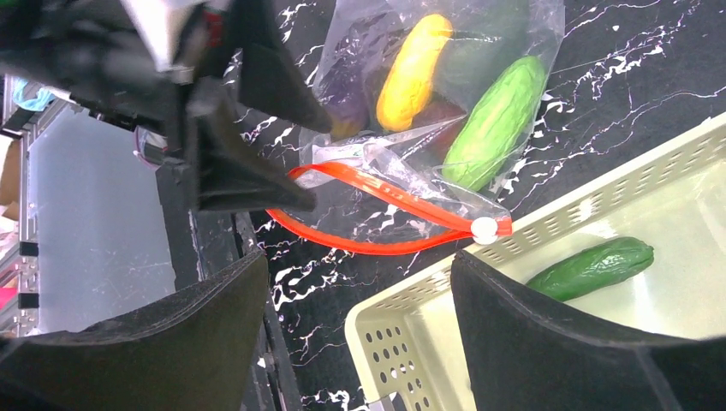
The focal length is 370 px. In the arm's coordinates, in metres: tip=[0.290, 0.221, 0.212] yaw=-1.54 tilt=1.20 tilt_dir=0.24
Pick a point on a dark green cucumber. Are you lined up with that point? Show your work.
Dark green cucumber: pixel (609, 263)
Spot straight below the gripper: (469, 284)
Gap right in the image ≈ 0.101 m
Gap up in the image ≈ 0.007 m
Image right, in the arm's axes = (cos(yaw), sin(yaw)) = (cos(-1.54), sin(-1.54)) = (0.031, -1.000)
Image up, in the arm's axes = (-sin(yaw), cos(yaw)) = (1.000, 0.031)
Move = gap right × image right + gap up × image up = 0.101 × (0.031, -1.000) + 0.007 × (1.000, 0.031) = (0.010, -0.101) m
Goal = tip + move = (0.290, 0.221) + (0.010, -0.101) = (0.300, 0.120) m
Length of the move = √(0.010² + (-0.101)²) = 0.101 m
Lined up (within 0.02 m)? 0.101 ≥ 0.02, so no
